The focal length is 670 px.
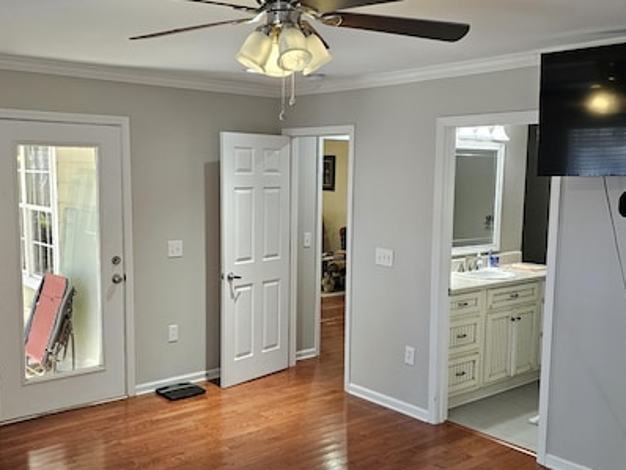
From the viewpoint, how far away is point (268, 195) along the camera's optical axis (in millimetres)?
5263

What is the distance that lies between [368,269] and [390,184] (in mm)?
645

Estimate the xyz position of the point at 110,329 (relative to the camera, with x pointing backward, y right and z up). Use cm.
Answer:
(-471, -143, -67)

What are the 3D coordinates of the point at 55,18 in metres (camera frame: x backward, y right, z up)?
(-3.01, -1.14, 0.96)

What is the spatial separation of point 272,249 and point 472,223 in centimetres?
171

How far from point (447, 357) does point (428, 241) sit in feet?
2.59

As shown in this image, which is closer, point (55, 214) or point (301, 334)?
point (55, 214)

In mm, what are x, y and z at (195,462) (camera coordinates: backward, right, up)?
(-3766, -667, -1298)

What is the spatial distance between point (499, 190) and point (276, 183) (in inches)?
77.6

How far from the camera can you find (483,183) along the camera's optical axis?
573 centimetres

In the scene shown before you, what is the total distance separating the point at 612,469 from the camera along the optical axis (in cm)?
355

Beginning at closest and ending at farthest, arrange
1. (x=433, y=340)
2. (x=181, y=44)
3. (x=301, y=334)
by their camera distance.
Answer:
(x=181, y=44), (x=433, y=340), (x=301, y=334)

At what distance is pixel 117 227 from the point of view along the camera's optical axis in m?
4.66

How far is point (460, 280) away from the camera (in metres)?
4.93

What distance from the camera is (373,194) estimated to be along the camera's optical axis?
4765mm

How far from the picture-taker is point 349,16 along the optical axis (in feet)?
6.96

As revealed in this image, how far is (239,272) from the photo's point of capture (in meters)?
5.11

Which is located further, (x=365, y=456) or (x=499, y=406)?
(x=499, y=406)

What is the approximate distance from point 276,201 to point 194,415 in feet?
5.83

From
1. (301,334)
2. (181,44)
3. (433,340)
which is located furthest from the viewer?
(301,334)

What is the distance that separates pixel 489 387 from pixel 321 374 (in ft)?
4.42

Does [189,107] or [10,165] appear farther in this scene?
[189,107]

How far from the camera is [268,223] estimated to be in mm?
5288
